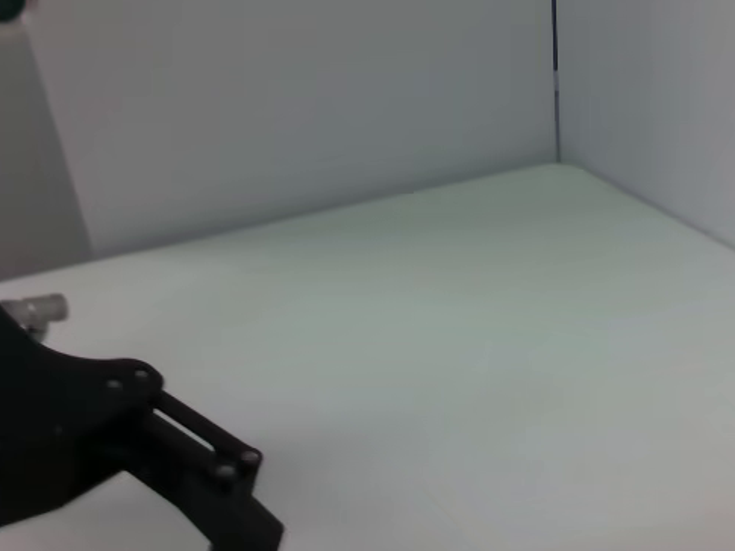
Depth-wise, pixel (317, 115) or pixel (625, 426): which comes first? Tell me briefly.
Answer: Pixel (625, 426) is in front.
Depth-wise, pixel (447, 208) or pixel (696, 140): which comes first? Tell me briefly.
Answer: Pixel (696, 140) is in front.
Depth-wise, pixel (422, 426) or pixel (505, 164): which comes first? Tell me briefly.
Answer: Pixel (422, 426) is in front.
